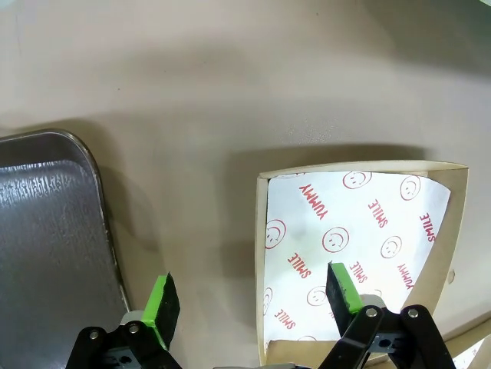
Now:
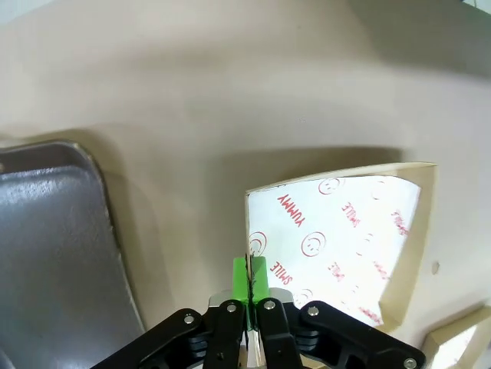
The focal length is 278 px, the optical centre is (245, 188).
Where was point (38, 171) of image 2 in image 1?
[30, 166]
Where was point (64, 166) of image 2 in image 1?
[57, 160]
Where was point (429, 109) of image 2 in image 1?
[449, 108]
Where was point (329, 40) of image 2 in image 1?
[349, 31]
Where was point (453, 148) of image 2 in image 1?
[472, 150]
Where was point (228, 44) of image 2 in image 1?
[241, 30]
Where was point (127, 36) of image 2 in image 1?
[132, 20]
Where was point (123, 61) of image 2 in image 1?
[126, 46]
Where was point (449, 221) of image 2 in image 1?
[467, 227]
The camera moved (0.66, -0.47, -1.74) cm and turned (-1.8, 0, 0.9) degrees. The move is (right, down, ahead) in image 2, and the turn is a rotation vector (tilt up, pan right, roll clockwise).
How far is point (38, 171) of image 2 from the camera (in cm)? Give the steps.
In image 1: (30, 166)
Lens distortion: too large to triangulate
Depth by eye ≈ 16.0 cm
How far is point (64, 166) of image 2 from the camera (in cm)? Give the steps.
In image 1: (57, 160)
Lens distortion: too large to triangulate
Depth by eye ≈ 15.9 cm
